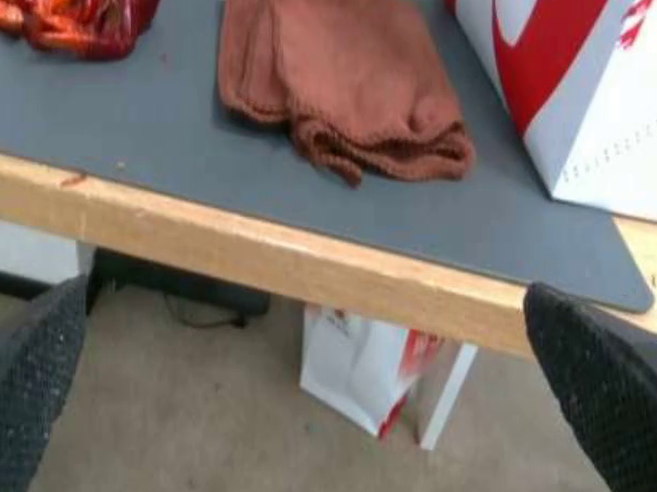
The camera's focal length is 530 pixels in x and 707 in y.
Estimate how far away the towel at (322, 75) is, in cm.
31.2
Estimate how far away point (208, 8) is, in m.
0.390
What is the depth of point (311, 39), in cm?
34.9
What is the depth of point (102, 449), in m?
1.028
